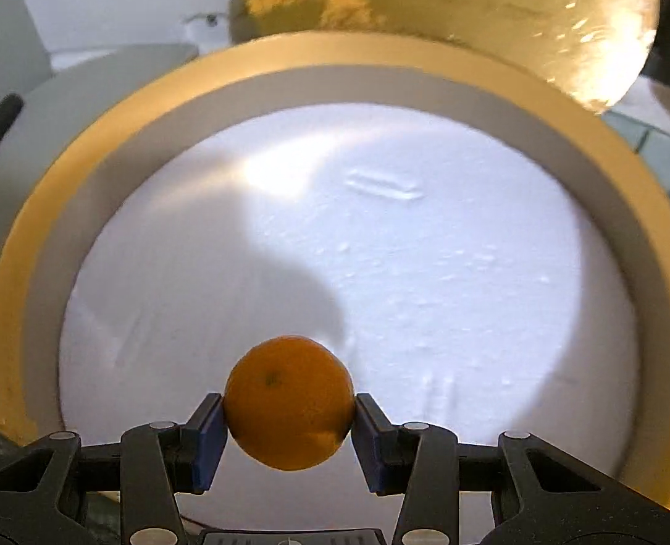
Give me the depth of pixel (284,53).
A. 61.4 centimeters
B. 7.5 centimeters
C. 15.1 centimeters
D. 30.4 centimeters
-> D. 30.4 centimeters
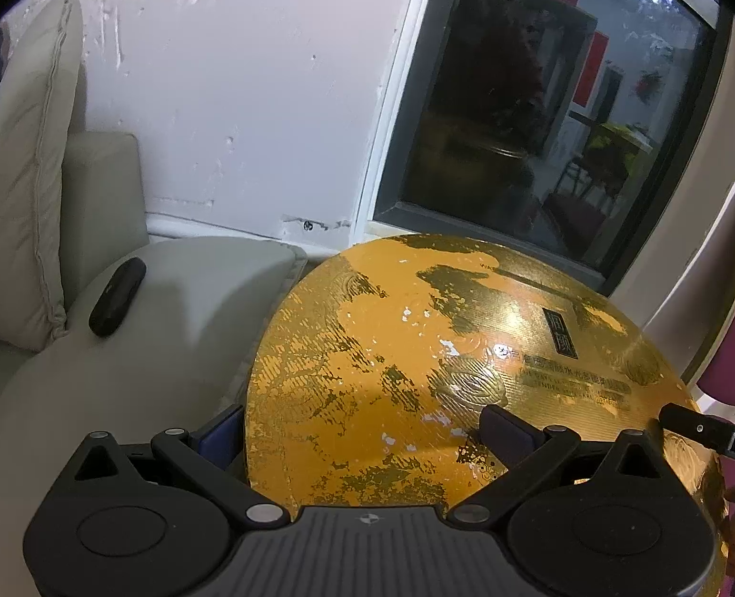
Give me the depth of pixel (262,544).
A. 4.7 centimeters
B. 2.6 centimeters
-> A. 4.7 centimeters
